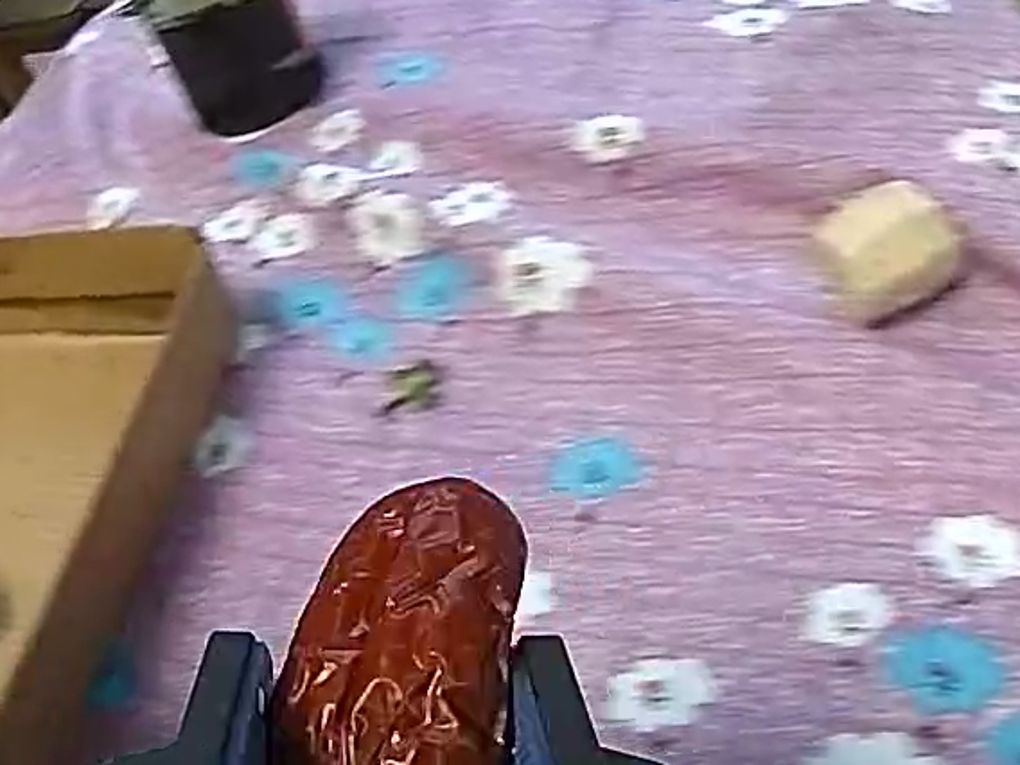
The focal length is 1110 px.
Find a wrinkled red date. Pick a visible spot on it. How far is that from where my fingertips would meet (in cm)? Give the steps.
Where the fingertips would meet: at (386, 688), depth ≈ 12.9 cm
Wrinkled red date: at (394, 681), depth ≈ 10.9 cm
Ahead = object depth - fingertip depth = 10.9 - 12.9 = -2.0 cm
Right of the fingertips ≈ 0.1 cm
Down from the fingertips ≈ -0.6 cm
Total distance = √(ahead² + right² + down²) = √((-2.0)² + 0.1² + (-0.6)²) = 2.1 cm
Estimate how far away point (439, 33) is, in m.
0.426
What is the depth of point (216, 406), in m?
0.315
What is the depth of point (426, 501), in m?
0.128
